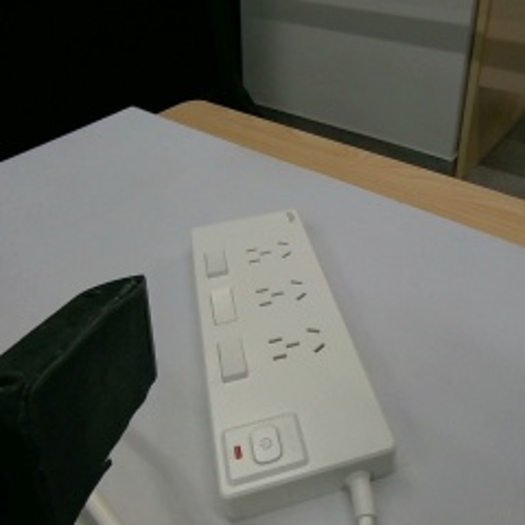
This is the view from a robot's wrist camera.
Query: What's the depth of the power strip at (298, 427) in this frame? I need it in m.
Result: 0.236
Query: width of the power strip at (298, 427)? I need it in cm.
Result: 8.4
